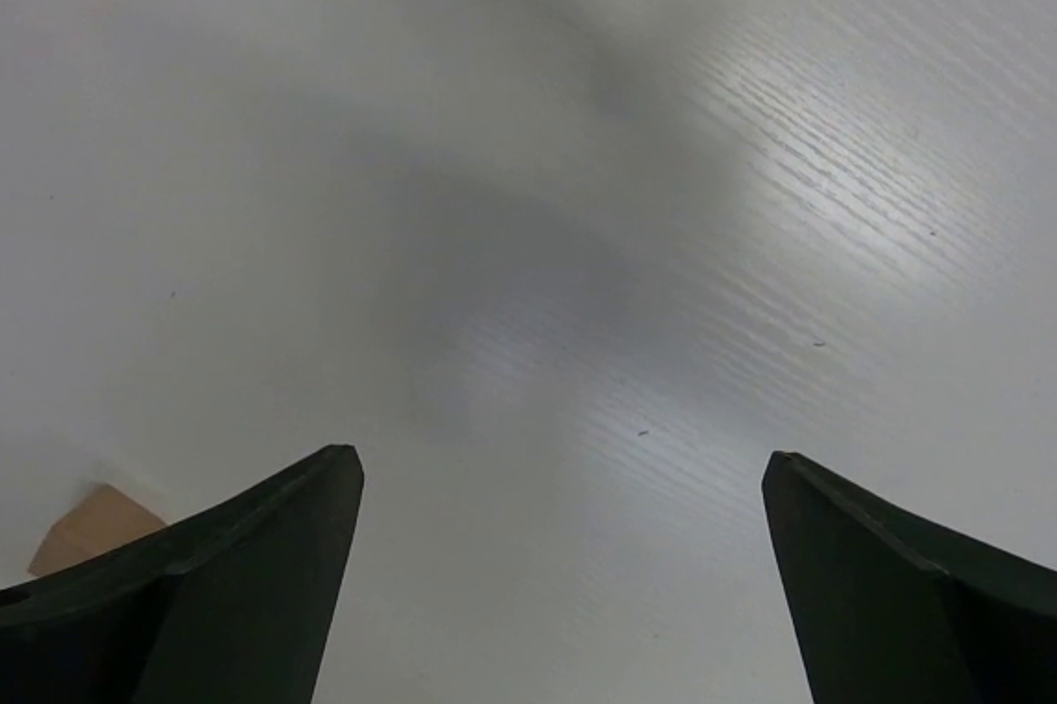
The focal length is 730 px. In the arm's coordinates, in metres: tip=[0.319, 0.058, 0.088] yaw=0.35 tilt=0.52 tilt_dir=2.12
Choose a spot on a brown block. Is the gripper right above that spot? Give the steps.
Brown block: pixel (106, 521)
Where the gripper would land: (593, 327)
Offset right in the image ≈ -0.190 m
Offset up in the image ≈ -0.083 m
Image right, in the arm's axes = (cos(yaw), sin(yaw)) = (cos(0.35), sin(0.35)) = (0.939, 0.343)
Image up, in the arm's axes = (-sin(yaw), cos(yaw)) = (-0.343, 0.939)
Move = offset right · image right + offset up · image up = -0.190 · (0.939, 0.343) + (-0.083) · (-0.343, 0.939) = (-0.150, -0.143) m
Target = tip + move = (0.319, 0.058) + (-0.150, -0.143) = (0.169, -0.085) m
Distance to move = √((-0.150)² + (-0.143)²) = 0.207 m
Lined up (within 0.02 m)? 0.207 ≥ 0.02, so no
